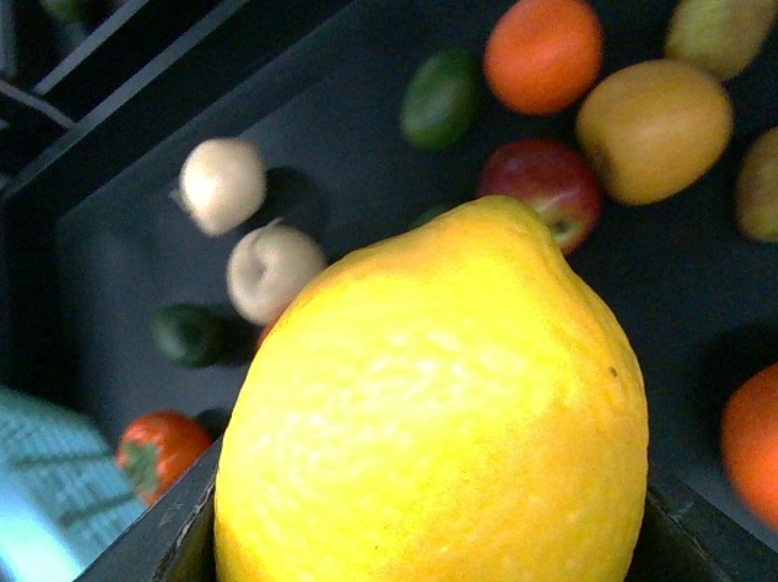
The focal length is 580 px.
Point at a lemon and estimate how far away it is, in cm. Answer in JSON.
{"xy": [432, 479], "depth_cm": 6.4}
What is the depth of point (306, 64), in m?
0.60
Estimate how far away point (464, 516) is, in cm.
6.4
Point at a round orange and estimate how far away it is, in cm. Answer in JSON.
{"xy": [777, 417], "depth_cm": 27.9}
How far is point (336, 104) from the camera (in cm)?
57.1
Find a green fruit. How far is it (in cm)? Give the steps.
Location: (442, 91)
Edges: (424, 150), (458, 48)
Size in the image = √((458 − 424)² + (150 − 48)²) = 108 px
True size ≈ 8.9 cm
Distance = focal length × true size ÷ size in the image = 580 × 8.9 ÷ 108 = 47.8 cm
